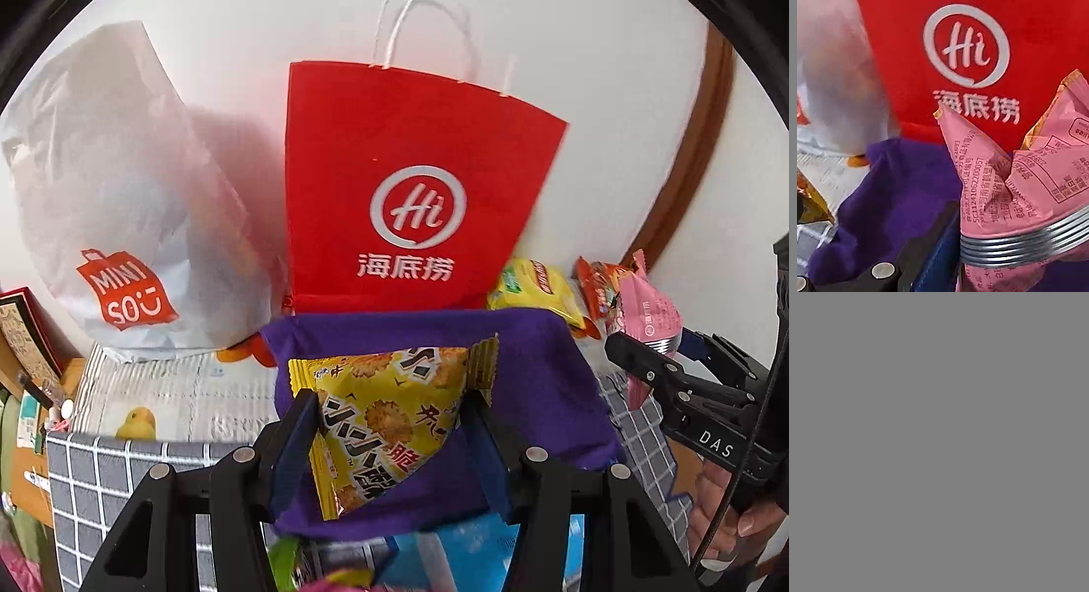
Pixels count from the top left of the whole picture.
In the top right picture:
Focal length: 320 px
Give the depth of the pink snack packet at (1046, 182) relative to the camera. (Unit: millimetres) 88 millimetres.
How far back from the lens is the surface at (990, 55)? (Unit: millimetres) 269 millimetres.
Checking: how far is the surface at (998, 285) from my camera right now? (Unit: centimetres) 9.0 centimetres.
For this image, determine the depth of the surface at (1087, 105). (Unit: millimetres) 101 millimetres.
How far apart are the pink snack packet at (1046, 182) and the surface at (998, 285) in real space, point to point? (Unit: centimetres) 3.5 centimetres.
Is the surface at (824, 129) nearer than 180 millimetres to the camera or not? Nope.
